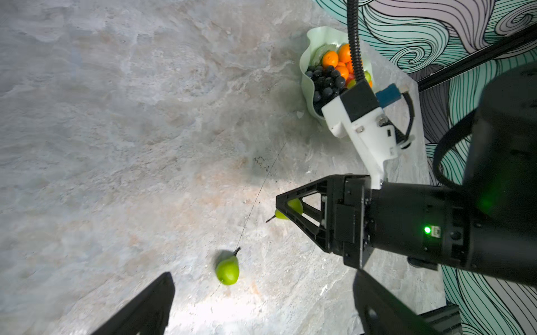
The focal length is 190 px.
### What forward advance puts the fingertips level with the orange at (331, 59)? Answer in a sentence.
Moving straight along its axis, the tool tip reaches the level of the orange at (331, 59) after 36.7cm.

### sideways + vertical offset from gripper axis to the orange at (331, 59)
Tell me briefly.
Move the gripper 13.8cm to the right and 10.7cm up.

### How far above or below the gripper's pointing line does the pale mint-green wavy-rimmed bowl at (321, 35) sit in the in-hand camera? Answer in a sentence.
The vertical component of the pale mint-green wavy-rimmed bowl's offset from the gripper axis, in the wrist image, is 14.7cm up.

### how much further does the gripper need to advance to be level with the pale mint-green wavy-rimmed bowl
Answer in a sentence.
The forward distance from the fingertips along the approach axis to the pale mint-green wavy-rimmed bowl is 38.4cm.

